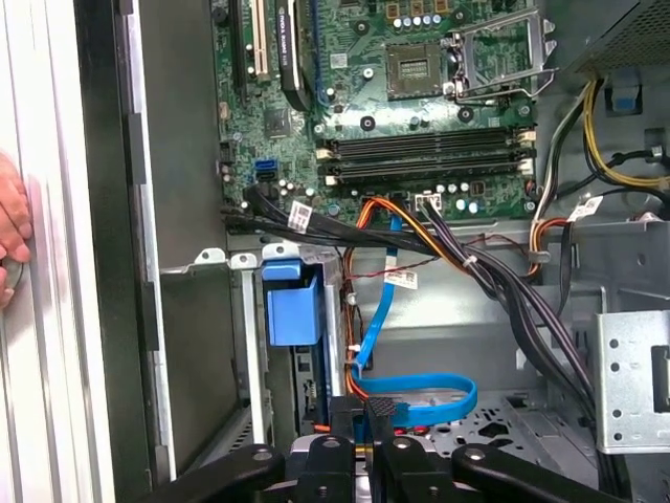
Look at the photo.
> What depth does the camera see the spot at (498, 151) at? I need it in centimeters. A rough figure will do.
~31 cm
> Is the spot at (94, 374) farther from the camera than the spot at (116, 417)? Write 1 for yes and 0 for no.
1
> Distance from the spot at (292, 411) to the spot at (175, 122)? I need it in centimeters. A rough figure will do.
~18 cm
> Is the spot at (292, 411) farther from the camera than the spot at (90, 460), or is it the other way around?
the spot at (90, 460)
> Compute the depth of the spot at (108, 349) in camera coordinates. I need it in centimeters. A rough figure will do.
~19 cm
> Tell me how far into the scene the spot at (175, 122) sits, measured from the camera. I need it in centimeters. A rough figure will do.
~25 cm
